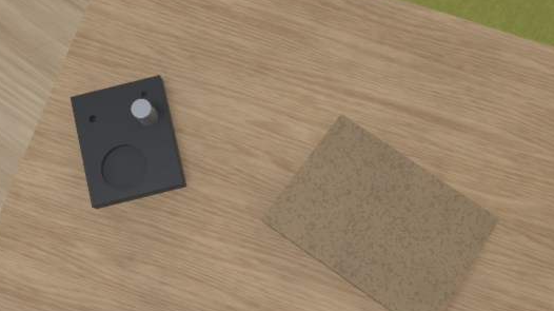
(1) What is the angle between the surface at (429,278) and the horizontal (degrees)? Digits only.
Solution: 10
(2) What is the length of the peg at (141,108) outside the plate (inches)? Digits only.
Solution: 0.8
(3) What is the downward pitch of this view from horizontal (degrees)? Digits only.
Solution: 76
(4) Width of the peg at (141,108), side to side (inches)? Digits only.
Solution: 0.6
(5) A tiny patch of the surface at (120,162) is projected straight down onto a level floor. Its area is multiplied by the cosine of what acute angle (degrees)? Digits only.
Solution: 0
